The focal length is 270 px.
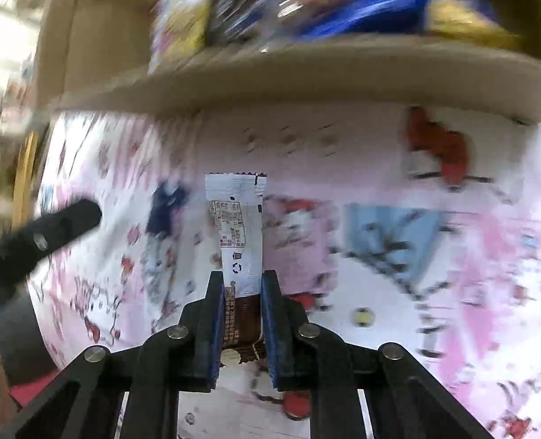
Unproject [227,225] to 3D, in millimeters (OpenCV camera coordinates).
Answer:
(-18, 2, 116)

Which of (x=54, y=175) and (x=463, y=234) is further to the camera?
(x=54, y=175)

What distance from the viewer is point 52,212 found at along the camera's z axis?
0.313 feet

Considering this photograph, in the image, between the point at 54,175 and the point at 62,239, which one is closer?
the point at 62,239

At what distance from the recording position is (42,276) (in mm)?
226

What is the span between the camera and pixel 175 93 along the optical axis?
100 mm

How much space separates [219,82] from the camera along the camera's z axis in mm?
87

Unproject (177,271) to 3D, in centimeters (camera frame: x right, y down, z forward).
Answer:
(-5.8, 3.4, 16.6)

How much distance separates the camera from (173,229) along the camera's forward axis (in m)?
0.17

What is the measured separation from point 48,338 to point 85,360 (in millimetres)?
286

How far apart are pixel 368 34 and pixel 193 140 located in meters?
0.12

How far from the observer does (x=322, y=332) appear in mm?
80

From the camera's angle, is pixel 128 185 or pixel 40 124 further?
pixel 40 124

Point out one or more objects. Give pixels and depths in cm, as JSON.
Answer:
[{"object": "blue packet", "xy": [365, 9], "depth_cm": 7.5}, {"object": "box", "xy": [321, 78], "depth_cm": 8.3}]

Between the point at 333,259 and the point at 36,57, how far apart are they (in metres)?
0.20

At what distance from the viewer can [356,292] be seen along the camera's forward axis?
0.422 feet

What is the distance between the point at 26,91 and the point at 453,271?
2462mm

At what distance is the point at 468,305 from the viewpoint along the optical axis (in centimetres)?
10.5
